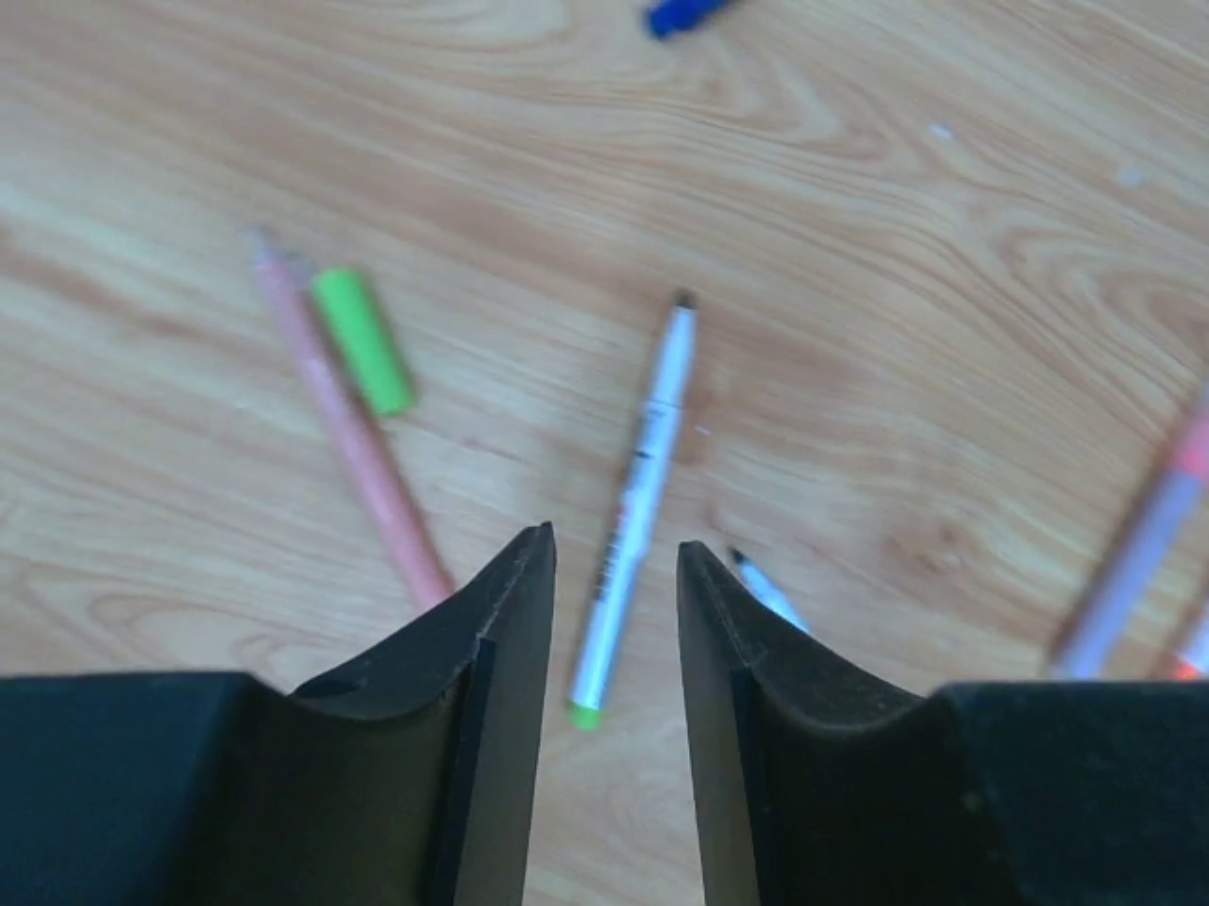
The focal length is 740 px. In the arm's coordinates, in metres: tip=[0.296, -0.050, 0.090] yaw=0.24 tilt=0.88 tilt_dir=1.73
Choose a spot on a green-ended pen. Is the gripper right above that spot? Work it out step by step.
Green-ended pen: at (635, 501)
Spot straight below the gripper: (590, 520)
Offset right in the picture ≈ 0.013 m
Offset up in the picture ≈ 0.007 m
Picture right, in the arm's axes = (cos(yaw), sin(yaw)) = (cos(0.24), sin(0.24)) = (0.971, 0.238)
Picture up, in the arm's axes = (-sin(yaw), cos(yaw)) = (-0.238, 0.971)
Move = offset right · picture right + offset up · picture up = 0.013 · (0.971, 0.238) + 0.007 · (-0.238, 0.971) = (0.011, 0.010) m
New position = tip + move = (0.296, -0.050) + (0.011, 0.010) = (0.307, -0.040) m
Length of the move = √(0.011² + 0.010²) = 0.015 m
Lined up (within 0.02 m)? 0.015 < 0.02, so yes
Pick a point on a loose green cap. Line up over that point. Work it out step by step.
Loose green cap: at (363, 340)
Spot straight below the gripper: (590, 520)
Offset right in the picture ≈ -0.066 m
Offset up in the picture ≈ 0.051 m
Picture right, in the arm's axes = (cos(yaw), sin(yaw)) = (cos(0.24), sin(0.24)) = (0.971, 0.238)
Picture up, in the arm's axes = (-sin(yaw), cos(yaw)) = (-0.238, 0.971)
Move = offset right · picture right + offset up · picture up = -0.066 · (0.971, 0.238) + 0.051 · (-0.238, 0.971) = (-0.076, 0.034) m
New position = tip + move = (0.296, -0.050) + (-0.076, 0.034) = (0.220, -0.016) m
Length of the move = √((-0.076)² + 0.034²) = 0.083 m
Lined up already (within 0.02 m)? 0.083 ≥ 0.02, so no
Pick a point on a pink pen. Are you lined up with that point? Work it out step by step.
Pink pen: at (350, 425)
Spot straight below the gripper: (590, 520)
Offset right in the picture ≈ -0.071 m
Offset up in the picture ≈ 0.027 m
Picture right, in the arm's axes = (cos(yaw), sin(yaw)) = (cos(0.24), sin(0.24)) = (0.971, 0.238)
Picture up, in the arm's axes = (-sin(yaw), cos(yaw)) = (-0.238, 0.971)
Move = offset right · picture right + offset up · picture up = -0.071 · (0.971, 0.238) + 0.027 · (-0.238, 0.971) = (-0.075, 0.009) m
New position = tip + move = (0.296, -0.050) + (-0.075, 0.009) = (0.221, -0.041) m
Length of the move = √((-0.075)² + 0.009²) = 0.076 m
Lined up (within 0.02 m)? 0.076 ≥ 0.02, so no
